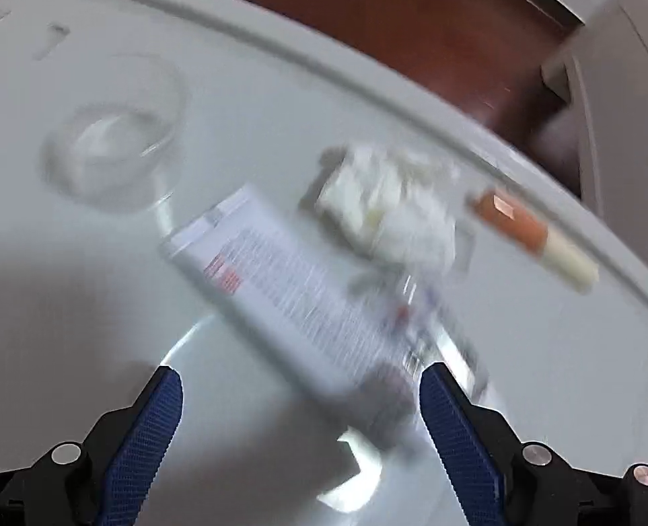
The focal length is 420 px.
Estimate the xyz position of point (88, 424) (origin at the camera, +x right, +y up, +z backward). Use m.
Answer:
(-0.075, -0.052, -0.110)

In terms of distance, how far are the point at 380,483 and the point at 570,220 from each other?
176 millimetres

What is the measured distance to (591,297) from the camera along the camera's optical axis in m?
0.206

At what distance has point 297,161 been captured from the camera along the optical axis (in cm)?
17.2

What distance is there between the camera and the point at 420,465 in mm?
142

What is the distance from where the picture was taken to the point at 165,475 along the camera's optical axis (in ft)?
0.371

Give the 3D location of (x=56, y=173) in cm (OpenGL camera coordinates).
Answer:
(-10.4, 3.6, -13.5)

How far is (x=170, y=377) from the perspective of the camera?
0.336 feet

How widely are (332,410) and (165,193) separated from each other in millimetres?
101

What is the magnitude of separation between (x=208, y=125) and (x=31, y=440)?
0.462 feet

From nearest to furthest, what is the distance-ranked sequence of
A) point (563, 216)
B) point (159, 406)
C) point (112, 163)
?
1. point (159, 406)
2. point (112, 163)
3. point (563, 216)

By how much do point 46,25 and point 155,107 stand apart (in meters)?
0.094

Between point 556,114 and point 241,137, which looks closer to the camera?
point 241,137

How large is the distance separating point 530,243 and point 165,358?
17.5cm

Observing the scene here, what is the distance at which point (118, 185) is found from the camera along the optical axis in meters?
0.142

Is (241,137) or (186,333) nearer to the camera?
(186,333)

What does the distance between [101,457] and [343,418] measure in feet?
0.295

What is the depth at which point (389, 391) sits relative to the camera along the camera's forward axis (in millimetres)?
146

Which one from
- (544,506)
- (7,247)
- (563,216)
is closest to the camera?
(544,506)

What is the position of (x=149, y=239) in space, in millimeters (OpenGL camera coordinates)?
(-63, 9, -140)

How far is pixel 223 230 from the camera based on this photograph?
150mm

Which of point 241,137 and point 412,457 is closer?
point 412,457

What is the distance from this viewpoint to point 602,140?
688 millimetres
